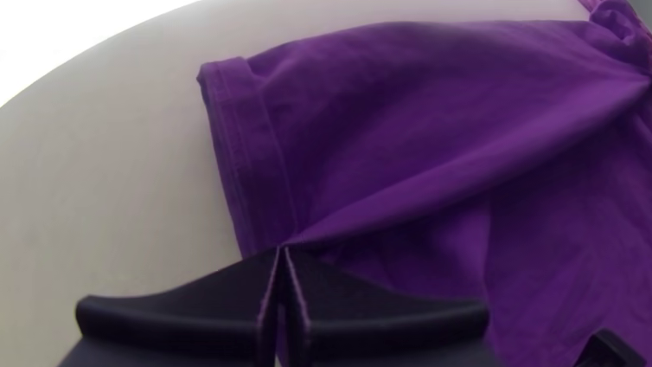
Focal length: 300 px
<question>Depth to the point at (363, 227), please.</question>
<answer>about 0.118 m</answer>
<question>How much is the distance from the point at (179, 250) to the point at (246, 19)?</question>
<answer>about 0.173 m</answer>
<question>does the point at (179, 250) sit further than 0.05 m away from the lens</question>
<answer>yes</answer>
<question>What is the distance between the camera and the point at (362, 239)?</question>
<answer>about 0.124 m</answer>
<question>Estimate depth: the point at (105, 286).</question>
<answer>about 0.110 m</answer>
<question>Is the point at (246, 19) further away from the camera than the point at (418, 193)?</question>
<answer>yes</answer>
